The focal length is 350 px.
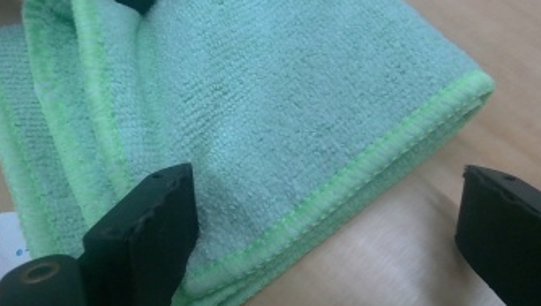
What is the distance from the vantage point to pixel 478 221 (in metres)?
0.077

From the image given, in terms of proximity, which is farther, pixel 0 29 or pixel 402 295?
pixel 0 29

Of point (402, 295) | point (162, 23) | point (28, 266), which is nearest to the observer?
point (28, 266)

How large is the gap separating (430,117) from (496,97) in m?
0.045

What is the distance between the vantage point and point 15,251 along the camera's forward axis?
0.112 meters

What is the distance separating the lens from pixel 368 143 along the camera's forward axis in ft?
0.289

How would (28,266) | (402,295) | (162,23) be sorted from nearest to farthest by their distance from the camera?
(28,266)
(402,295)
(162,23)

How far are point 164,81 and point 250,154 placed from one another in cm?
3.6

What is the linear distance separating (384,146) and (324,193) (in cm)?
2.0

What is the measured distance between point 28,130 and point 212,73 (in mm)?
57

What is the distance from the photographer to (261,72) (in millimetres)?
103

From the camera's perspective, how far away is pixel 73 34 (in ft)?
0.379

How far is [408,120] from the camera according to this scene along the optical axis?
9.2 centimetres

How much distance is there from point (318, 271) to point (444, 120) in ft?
0.177

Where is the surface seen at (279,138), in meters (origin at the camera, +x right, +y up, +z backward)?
(0.003, 0.004, -0.095)

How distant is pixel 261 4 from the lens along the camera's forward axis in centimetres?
10.9

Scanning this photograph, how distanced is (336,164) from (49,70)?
89mm

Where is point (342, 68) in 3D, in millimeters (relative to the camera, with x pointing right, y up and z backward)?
(20, 23, -96)

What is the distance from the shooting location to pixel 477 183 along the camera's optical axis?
0.077 meters

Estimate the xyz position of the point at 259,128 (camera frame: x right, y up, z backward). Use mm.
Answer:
(-3, 7, -97)

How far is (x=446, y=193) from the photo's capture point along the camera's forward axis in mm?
105

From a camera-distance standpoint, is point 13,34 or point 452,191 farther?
point 13,34
